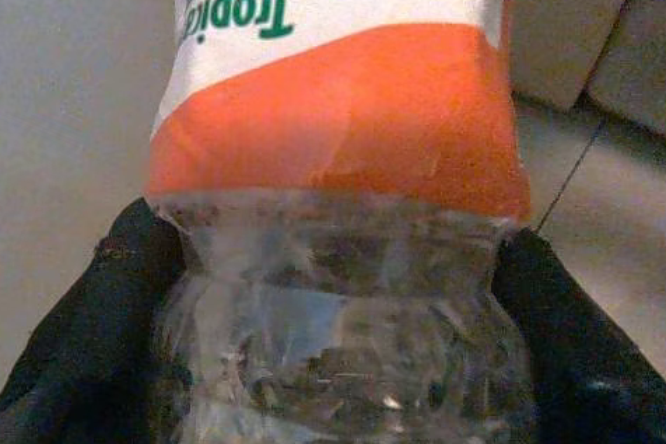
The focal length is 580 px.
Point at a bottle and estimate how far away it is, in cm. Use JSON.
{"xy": [337, 177], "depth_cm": 6.2}
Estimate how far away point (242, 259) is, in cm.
6.9
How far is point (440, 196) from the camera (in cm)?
6.3
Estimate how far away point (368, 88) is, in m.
0.063
